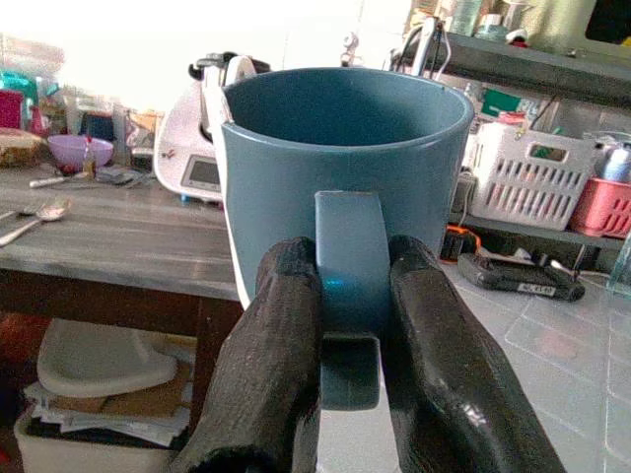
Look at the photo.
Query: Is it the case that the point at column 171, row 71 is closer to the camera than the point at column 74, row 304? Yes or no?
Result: No
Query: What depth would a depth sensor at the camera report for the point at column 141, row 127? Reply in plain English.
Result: 103.6 cm or so.
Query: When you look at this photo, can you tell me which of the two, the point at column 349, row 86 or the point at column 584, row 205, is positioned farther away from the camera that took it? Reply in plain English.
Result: The point at column 584, row 205 sits farther back.
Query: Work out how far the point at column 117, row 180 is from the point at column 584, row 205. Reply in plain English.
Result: The distance is about 100.6 cm.
